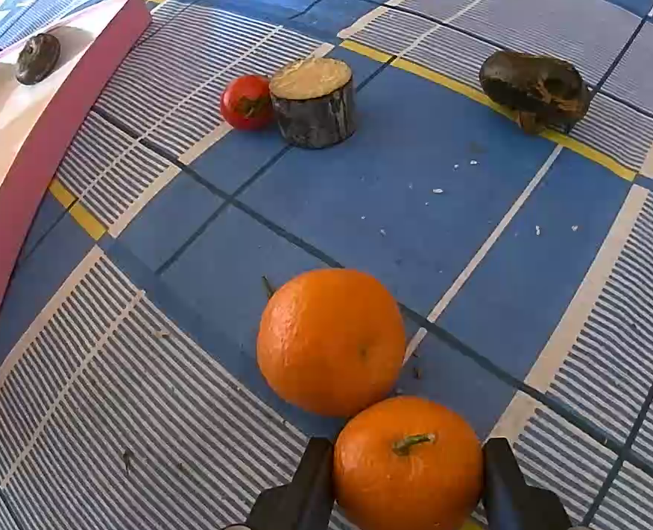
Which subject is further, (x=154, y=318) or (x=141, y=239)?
(x=141, y=239)

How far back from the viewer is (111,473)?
13.5 centimetres

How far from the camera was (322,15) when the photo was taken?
250 millimetres

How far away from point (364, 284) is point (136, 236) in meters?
0.113

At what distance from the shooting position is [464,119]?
0.189 m

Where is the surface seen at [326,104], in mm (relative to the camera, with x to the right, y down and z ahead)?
(-2, -64, 175)

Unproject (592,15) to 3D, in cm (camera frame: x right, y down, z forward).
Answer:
(15.6, -16.6, 22.3)

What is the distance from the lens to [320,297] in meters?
0.119

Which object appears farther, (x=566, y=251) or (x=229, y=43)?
(x=229, y=43)

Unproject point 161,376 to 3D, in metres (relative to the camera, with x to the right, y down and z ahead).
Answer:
(-0.059, 0.037, 0.151)

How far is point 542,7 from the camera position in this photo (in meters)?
0.231

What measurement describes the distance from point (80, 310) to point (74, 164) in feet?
0.313

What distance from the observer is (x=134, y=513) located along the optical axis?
127 millimetres

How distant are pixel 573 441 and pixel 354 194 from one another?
4.67 inches

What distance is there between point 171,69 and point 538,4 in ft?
0.738

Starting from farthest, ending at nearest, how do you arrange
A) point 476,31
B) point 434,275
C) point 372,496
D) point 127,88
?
point 127,88, point 476,31, point 434,275, point 372,496

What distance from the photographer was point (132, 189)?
0.200 meters

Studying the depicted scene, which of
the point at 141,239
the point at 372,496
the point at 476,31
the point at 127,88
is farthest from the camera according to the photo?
the point at 127,88

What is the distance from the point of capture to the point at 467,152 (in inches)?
7.08

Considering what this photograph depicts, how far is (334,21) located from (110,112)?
0.138 m

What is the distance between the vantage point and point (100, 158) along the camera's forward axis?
218 millimetres

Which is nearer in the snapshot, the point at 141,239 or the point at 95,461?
the point at 95,461

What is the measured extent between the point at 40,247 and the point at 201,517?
0.152 meters
